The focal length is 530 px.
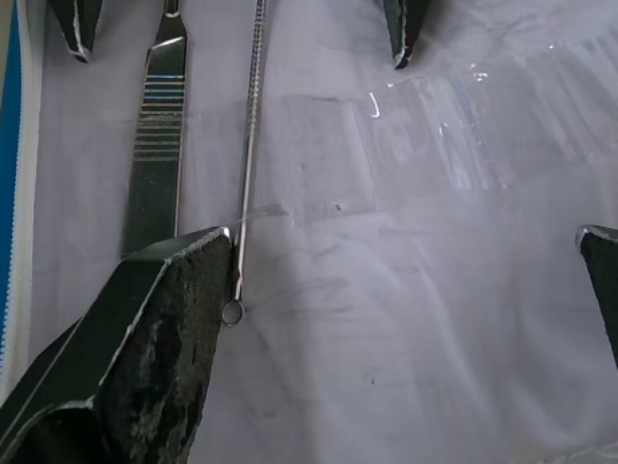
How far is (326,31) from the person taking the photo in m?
0.13

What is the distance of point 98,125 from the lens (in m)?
0.12

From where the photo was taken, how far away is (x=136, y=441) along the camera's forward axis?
6.4 centimetres

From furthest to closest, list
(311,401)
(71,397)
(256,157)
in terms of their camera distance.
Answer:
(256,157) → (311,401) → (71,397)

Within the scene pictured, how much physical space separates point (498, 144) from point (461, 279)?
0.115ft

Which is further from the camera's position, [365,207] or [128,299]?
[365,207]

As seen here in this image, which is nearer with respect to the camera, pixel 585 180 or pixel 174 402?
pixel 174 402

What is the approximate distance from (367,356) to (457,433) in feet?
0.07

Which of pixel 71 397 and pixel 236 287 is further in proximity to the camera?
pixel 236 287

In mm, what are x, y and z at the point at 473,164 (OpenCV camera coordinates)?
(38, -16, 118)

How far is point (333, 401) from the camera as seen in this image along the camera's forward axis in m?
0.10

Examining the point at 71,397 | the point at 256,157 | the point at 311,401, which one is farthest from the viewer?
the point at 256,157

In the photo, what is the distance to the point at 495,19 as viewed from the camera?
0.13 meters

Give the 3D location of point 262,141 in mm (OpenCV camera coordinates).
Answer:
(-11, -21, 121)

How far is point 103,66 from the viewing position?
0.13m

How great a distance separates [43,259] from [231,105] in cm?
5.2

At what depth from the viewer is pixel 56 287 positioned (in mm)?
106

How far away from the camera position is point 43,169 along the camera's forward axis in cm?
11.8

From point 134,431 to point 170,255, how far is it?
2.6cm

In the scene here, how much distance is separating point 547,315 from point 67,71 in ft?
0.40

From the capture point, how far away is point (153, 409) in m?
0.07

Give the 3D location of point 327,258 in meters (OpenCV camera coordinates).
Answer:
(0.004, 0.005, 0.109)
